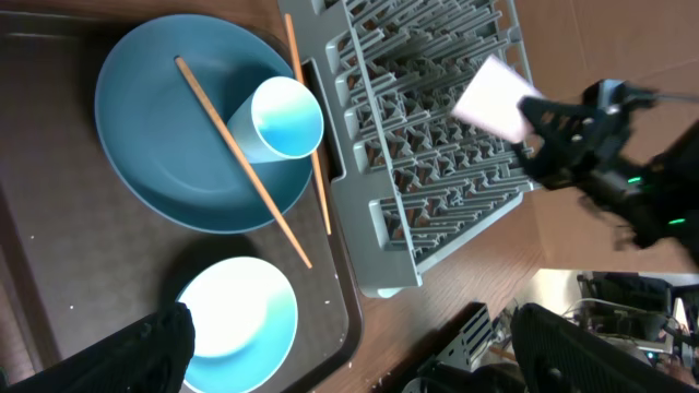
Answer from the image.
Would the black tray at (x=101, y=260) remain out ahead of the end effector after it moves 39 cm forward? Write 1 for yes and 0 for no.
0
how much to nudge the hand left or right for the black tray at (x=101, y=260)
I need it in centimetres.
20.8 cm to the left.
